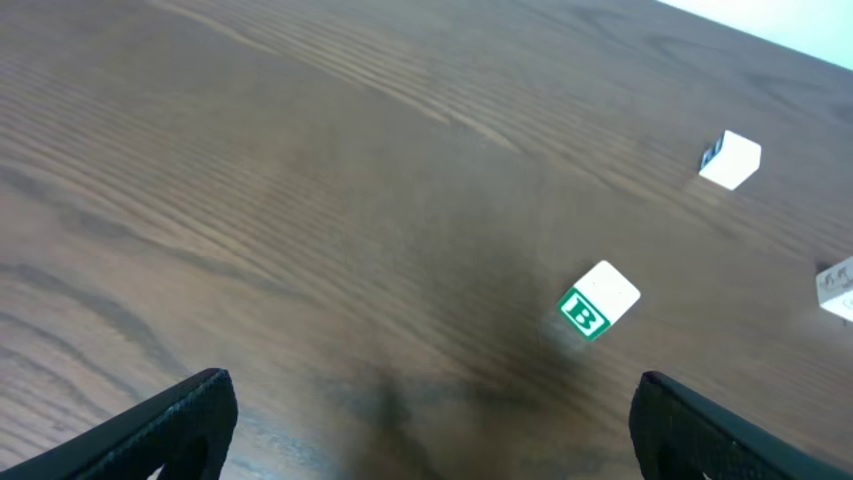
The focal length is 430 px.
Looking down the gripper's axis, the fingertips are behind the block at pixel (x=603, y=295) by 13.7 cm.
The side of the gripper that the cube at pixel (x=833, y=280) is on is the right.
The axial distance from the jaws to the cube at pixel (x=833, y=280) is 18.9 cm.
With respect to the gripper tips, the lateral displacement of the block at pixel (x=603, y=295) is 9.9 cm to the right.
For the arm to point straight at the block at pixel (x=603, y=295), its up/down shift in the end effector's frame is 6.4 cm down.
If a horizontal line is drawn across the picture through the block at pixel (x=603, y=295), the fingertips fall below it.
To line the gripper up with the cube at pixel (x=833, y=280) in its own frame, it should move 28.5 cm to the right and 8.6 cm down.
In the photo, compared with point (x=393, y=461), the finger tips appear higher.
